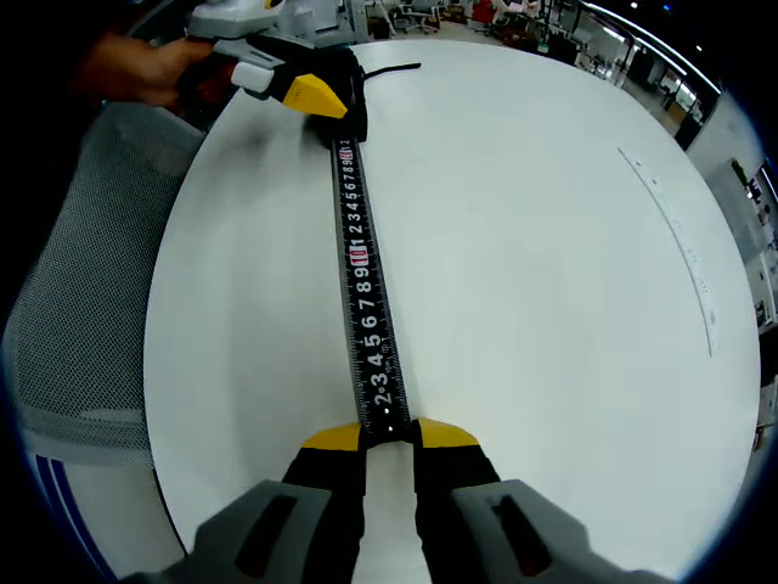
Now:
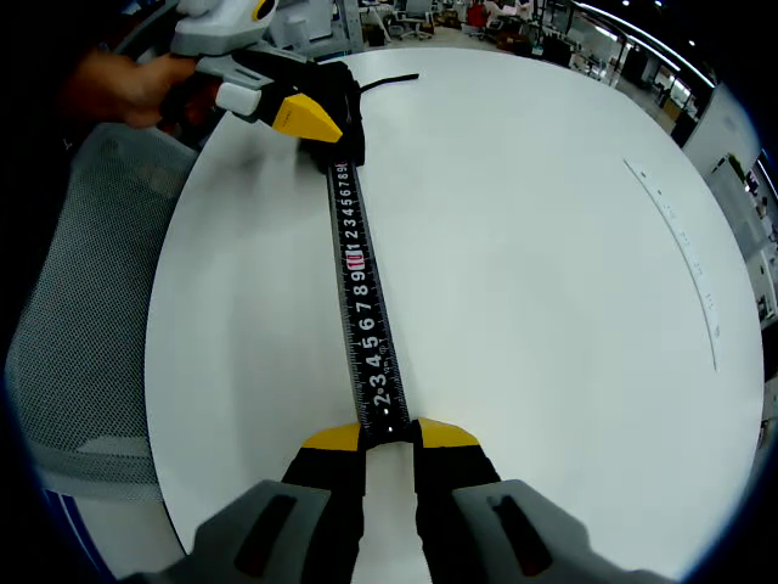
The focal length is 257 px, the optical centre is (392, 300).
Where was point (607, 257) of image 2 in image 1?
[594, 237]
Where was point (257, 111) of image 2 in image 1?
[269, 88]
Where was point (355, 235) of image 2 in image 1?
[355, 198]
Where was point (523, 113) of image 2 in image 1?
[520, 106]
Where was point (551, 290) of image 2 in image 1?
[537, 259]
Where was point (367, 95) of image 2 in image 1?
[371, 82]
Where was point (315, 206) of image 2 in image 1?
[319, 176]
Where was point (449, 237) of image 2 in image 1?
[441, 207]
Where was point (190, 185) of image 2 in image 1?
[198, 159]
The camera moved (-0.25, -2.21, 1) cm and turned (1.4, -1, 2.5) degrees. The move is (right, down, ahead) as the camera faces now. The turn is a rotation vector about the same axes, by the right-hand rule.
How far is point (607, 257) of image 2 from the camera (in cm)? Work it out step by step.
Same point in image 1: (594, 237)
Lens distortion: too large to triangulate
Estimated depth ≈ 15.0 cm
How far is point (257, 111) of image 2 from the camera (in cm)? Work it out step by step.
Same point in image 1: (269, 88)
Lens distortion: too large to triangulate
Estimated depth ≈ 12.1 cm
